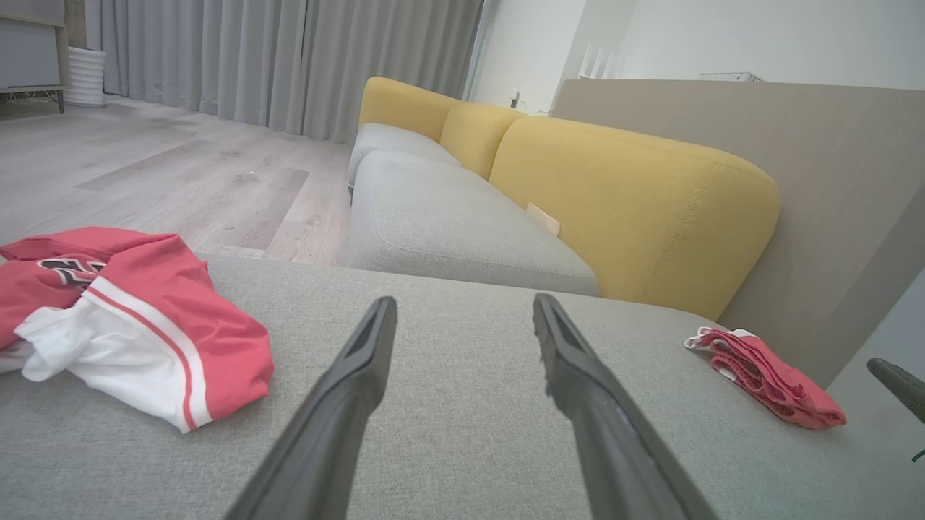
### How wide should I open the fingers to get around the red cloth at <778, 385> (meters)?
0.054 meters

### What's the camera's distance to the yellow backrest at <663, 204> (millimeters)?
771 millimeters

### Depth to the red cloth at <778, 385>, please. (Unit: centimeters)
39.1 centimeters

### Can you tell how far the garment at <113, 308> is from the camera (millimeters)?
228 millimeters

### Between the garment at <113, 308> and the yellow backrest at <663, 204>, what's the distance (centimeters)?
88.5 centimeters

